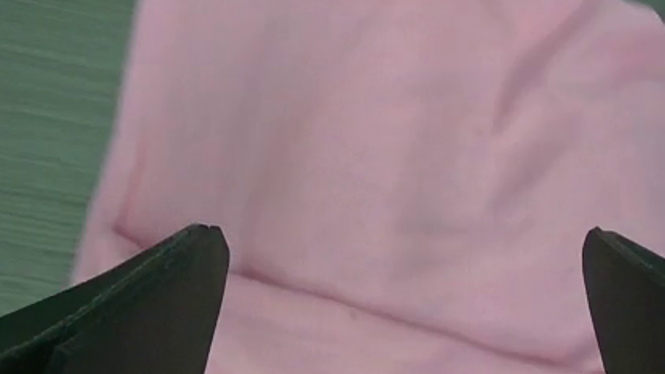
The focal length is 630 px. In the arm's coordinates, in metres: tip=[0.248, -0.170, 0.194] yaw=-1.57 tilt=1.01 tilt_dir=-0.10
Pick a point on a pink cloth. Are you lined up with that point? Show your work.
Pink cloth: pixel (404, 128)
Going straight down, the gripper lands at: (353, 249)
Error right in the picture ≈ 0.027 m
Error up in the picture ≈ 0.064 m
Picture right, in the arm's axes = (cos(yaw), sin(yaw)) = (cos(-1.57), sin(-1.57)) = (0.001, -1.000)
Picture up, in the arm's axes = (-sin(yaw), cos(yaw)) = (1.000, 0.001)
Move = error right × picture right + error up × picture up = 0.027 × (0.001, -1.000) + 0.064 × (1.000, 0.001) = (0.064, -0.027) m
Target = tip + move = (0.248, -0.170) + (0.064, -0.027) = (0.312, -0.197) m
Distance to move = √(0.064² + (-0.027)²) = 0.069 m
Lined up (within 0.02 m)? 0.069 ≥ 0.02, so no
